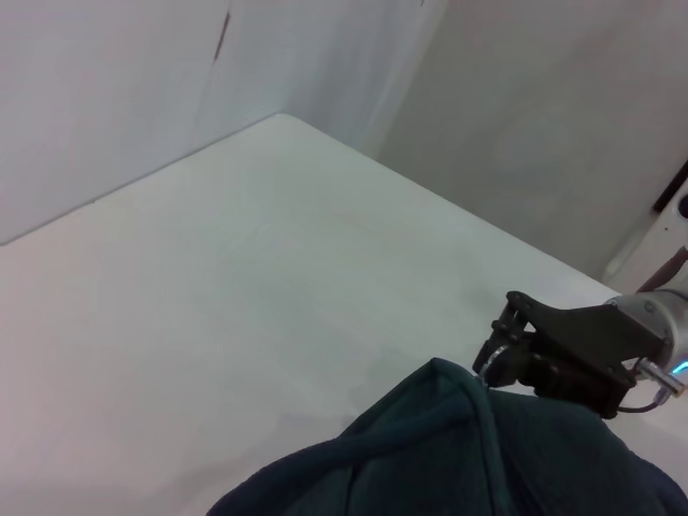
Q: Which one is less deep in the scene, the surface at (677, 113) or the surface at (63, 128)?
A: the surface at (63, 128)
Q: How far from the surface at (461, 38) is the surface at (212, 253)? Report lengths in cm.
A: 123.8 cm
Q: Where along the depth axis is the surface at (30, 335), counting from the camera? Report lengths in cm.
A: 41.1 cm
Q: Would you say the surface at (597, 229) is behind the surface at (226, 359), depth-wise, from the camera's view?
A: yes
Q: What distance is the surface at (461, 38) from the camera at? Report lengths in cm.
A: 159.5 cm
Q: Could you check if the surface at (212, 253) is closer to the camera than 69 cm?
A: yes
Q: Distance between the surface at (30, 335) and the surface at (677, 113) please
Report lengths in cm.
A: 156.4 cm
